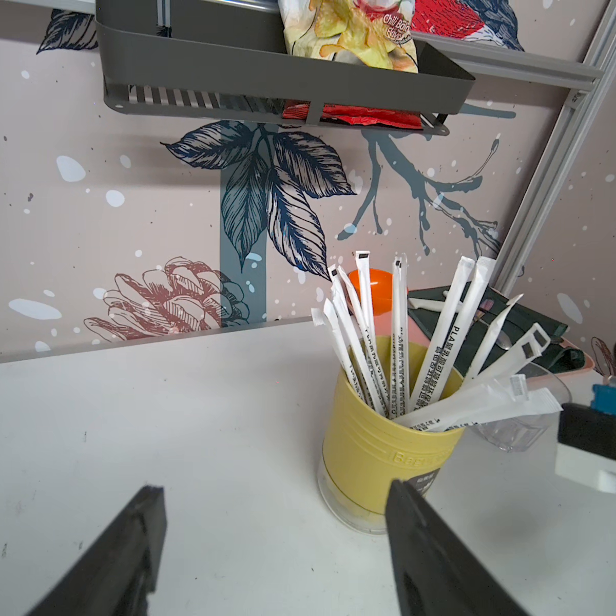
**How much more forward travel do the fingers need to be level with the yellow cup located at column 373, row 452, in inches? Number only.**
5.6

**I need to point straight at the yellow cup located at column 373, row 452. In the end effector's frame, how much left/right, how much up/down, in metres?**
right by 0.081 and down by 0.147

